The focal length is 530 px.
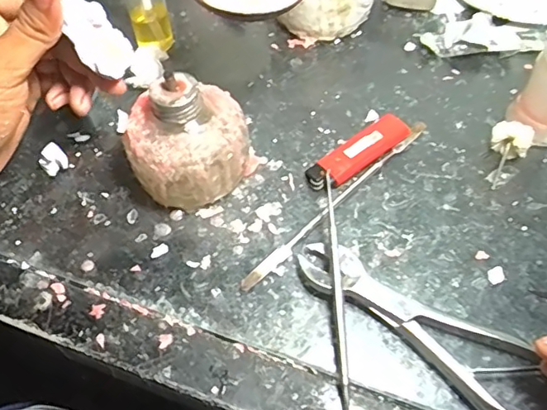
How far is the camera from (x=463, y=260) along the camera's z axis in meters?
0.318

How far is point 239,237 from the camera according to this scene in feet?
1.083

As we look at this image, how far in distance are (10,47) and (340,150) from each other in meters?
0.202

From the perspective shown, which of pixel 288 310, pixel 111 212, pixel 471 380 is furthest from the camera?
pixel 111 212

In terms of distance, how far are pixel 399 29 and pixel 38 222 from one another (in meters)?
0.313

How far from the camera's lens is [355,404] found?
276 mm

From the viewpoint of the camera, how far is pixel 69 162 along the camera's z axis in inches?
14.29

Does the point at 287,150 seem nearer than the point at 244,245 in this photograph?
No

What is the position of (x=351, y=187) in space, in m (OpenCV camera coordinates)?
(0.050, -0.011, 0.343)

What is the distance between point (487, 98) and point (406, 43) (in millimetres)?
79

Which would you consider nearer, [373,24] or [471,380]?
[471,380]

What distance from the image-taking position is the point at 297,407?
0.902ft

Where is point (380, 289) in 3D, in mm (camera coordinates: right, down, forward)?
(60, 48, 299)

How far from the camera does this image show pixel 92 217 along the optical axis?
34.1 centimetres

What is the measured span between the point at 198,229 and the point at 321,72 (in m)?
0.165

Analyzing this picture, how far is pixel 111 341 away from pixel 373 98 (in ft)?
0.809

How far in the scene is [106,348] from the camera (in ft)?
0.969

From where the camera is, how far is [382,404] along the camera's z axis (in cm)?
27.6

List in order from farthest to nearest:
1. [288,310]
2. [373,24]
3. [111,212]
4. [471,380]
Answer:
[373,24], [111,212], [288,310], [471,380]

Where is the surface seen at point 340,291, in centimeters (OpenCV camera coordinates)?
(3.7, 4.8, 29.3)

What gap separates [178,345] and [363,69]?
0.249 metres

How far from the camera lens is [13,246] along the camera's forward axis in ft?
1.084

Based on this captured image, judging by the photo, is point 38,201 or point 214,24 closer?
point 38,201
